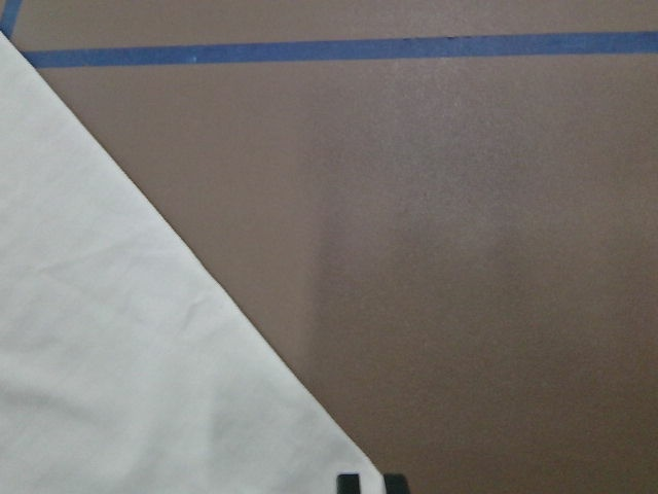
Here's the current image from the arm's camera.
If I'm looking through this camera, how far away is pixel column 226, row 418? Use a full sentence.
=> The range from the camera to pixel column 226, row 418 is 17.7 cm.
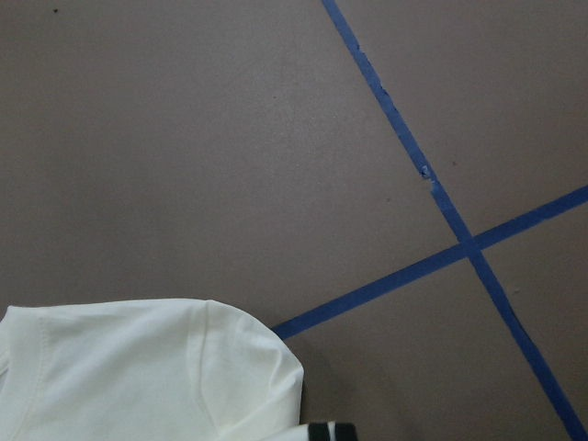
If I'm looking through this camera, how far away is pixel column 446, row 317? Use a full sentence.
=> The range from the camera to pixel column 446, row 317 is 27.2 cm.
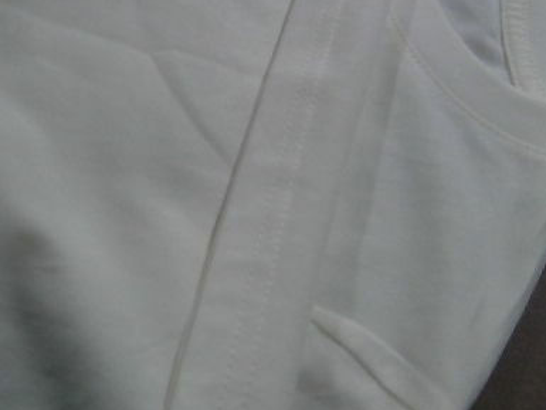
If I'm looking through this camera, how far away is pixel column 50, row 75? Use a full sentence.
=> The range from the camera to pixel column 50, row 75 is 23.4 cm.
